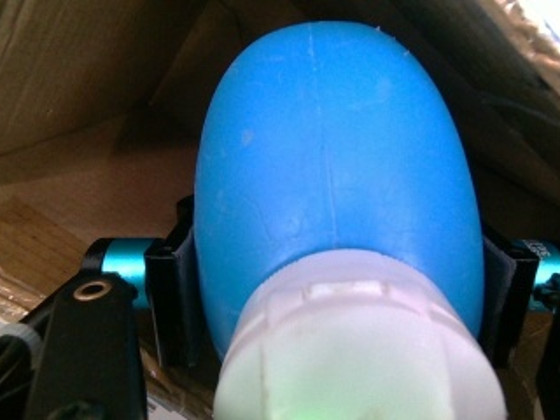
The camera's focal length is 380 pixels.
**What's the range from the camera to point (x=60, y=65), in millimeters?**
104 millimeters

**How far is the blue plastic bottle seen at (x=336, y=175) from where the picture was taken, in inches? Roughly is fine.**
3 inches

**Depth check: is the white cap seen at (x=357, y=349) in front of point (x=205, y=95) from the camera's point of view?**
yep

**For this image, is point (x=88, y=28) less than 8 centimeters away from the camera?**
nope

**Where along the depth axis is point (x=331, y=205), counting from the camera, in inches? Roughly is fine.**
3 inches

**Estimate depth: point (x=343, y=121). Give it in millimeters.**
78 millimeters

